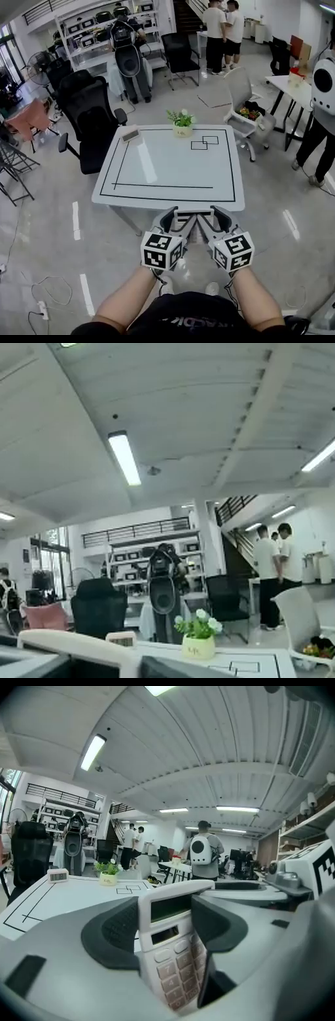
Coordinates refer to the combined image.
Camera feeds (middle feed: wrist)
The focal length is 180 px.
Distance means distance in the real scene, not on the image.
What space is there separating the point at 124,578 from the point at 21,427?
10.046 feet

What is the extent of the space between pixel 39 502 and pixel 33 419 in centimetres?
210.0

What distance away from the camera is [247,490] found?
4.49 metres

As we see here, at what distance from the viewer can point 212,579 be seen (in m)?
2.79

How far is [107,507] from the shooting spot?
13.710ft

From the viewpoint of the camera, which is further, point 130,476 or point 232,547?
point 232,547

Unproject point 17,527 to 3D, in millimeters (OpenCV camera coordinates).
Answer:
(-3756, 214, 3771)

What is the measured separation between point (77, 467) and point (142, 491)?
1.64 metres

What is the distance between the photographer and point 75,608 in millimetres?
1246

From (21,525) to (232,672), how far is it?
5.15 metres

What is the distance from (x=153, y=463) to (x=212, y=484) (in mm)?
1715

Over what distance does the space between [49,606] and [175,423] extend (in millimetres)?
3017

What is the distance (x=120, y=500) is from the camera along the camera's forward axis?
161.05 inches

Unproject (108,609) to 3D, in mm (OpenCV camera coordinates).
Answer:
(-451, 794, 1291)

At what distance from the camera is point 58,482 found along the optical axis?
9.405 ft

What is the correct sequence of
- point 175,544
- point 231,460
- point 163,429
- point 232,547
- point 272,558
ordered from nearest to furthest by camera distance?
point 163,429
point 272,558
point 231,460
point 175,544
point 232,547

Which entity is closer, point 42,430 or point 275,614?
point 42,430

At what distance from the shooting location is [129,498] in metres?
3.85

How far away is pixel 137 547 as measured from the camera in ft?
12.26

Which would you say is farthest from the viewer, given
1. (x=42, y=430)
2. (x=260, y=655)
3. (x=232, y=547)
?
(x=232, y=547)

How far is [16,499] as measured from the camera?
9.110ft

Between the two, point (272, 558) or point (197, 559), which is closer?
point (272, 558)

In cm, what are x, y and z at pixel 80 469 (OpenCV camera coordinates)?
(-129.7, -68.9, 274.3)
